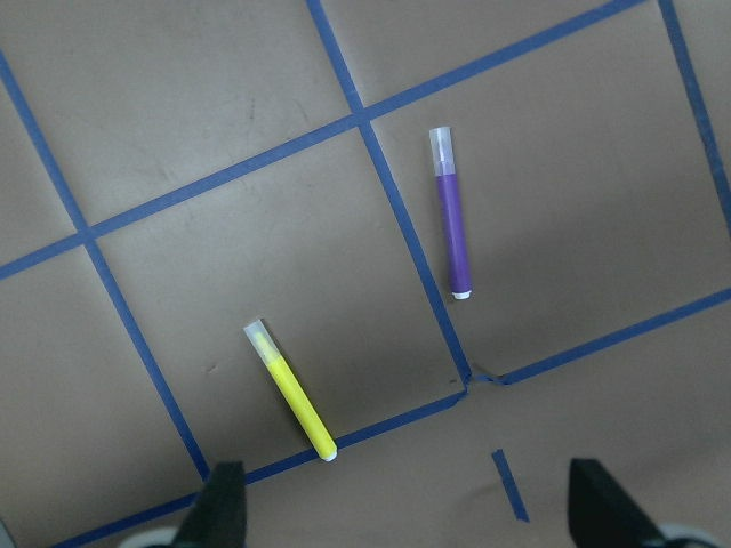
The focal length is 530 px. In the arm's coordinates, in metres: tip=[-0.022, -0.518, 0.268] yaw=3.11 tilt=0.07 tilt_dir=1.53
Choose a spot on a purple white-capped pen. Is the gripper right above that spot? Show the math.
Purple white-capped pen: pixel (460, 280)
Spot straight below the gripper: (384, 289)
Error right in the image ~ 0.060 m
Error up in the image ~ 0.009 m
Image right, in the arm's axes = (cos(yaw), sin(yaw)) = (cos(3.11), sin(3.11)) = (-1.000, 0.032)
Image up, in the arm's axes = (-sin(yaw), cos(yaw)) = (-0.032, -1.000)
Move = error right * image right + error up * image up = 0.060 * (-1.000, 0.032) + 0.009 * (-0.032, -1.000) = (-0.060, -0.007) m
Goal = tip + move = (-0.022, -0.518) + (-0.060, -0.007) = (-0.082, -0.525) m
Distance to move = sqrt((-0.060)**2 + (-0.007)**2) = 0.060 m
Lined up (within 0.02 m)? 0.060 >= 0.02, so no
